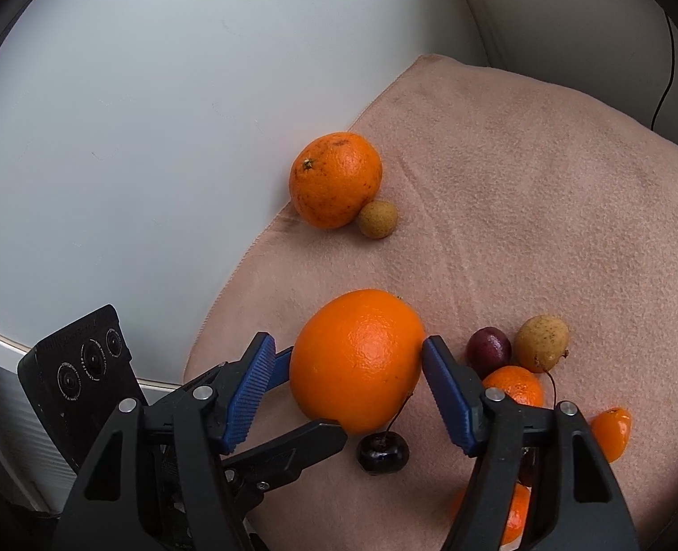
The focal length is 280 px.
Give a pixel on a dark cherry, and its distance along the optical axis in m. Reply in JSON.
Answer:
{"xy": [383, 453], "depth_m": 0.116}

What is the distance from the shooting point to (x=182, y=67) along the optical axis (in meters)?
0.12

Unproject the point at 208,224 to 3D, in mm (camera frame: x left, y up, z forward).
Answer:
(109, 42, 209)

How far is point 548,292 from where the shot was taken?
11.3 cm

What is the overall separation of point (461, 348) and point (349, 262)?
0.10 metres

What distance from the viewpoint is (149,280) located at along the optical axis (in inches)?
7.79

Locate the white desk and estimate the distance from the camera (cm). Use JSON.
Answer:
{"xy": [120, 165], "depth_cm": 13.6}

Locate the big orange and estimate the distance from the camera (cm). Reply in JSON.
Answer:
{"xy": [356, 359], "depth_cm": 10.6}

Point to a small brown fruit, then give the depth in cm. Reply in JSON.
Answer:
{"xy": [376, 219], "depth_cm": 17.3}

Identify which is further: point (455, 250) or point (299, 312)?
point (299, 312)

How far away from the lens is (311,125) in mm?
213

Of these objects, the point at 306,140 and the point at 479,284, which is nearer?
the point at 479,284

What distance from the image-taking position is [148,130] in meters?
0.14

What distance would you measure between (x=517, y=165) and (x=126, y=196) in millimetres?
274

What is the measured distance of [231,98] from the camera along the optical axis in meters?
0.16

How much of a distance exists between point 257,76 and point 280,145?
64 mm

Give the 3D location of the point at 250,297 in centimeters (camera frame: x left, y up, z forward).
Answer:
(7.9, -2.0, 23.7)

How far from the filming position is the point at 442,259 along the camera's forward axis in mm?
155

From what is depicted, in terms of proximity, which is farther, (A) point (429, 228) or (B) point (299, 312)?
(B) point (299, 312)

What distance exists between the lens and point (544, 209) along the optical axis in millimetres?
124

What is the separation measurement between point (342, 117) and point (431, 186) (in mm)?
115

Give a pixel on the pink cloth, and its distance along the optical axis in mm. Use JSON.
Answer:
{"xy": [543, 209], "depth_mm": 124}
